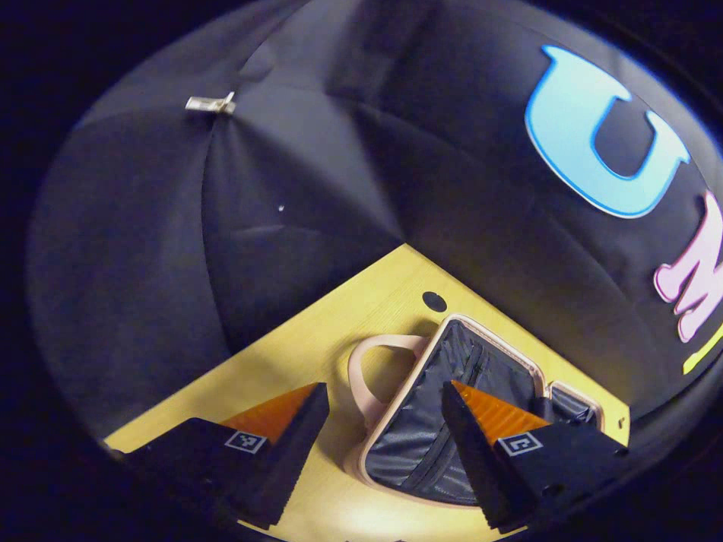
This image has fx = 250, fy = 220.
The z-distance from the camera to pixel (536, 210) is 30.7 cm.
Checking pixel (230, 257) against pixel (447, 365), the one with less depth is pixel (447, 365).
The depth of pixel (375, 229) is 53.3 cm.
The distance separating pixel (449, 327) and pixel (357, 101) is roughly 46.3 cm.
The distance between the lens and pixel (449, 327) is 31.5 cm.
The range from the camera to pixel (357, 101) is 34.2 cm.
